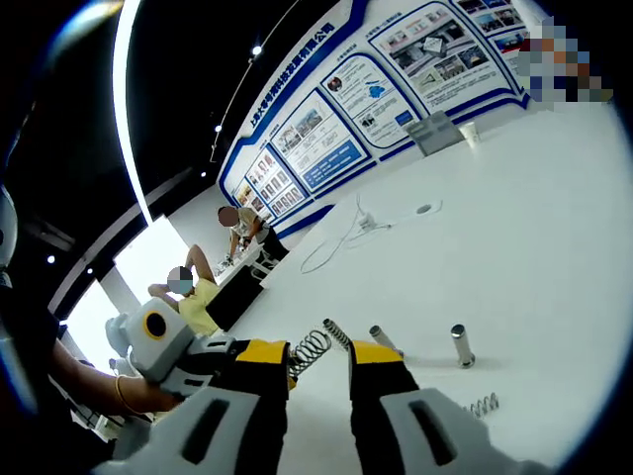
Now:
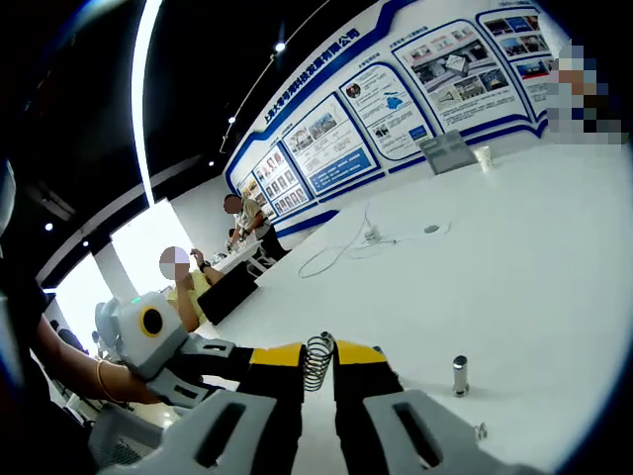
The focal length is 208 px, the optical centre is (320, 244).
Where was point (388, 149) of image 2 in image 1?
[376, 138]
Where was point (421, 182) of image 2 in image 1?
[411, 166]
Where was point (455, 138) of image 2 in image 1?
[441, 118]
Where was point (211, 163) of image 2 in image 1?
[203, 174]
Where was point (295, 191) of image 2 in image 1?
[290, 191]
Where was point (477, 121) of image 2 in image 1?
[461, 99]
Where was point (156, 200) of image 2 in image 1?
[154, 218]
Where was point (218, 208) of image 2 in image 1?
[215, 219]
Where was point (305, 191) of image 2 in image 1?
[299, 189]
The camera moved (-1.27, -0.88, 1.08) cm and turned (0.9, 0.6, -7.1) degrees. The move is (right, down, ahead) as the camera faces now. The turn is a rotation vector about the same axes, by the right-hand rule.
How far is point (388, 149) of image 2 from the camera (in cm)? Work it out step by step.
In image 1: (376, 138)
Lens distortion: too large to triangulate
Depth by eye ≈ 201.8 cm
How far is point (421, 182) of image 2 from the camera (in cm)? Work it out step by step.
In image 1: (411, 166)
Lens distortion: too large to triangulate
Depth by eye ≈ 89.6 cm
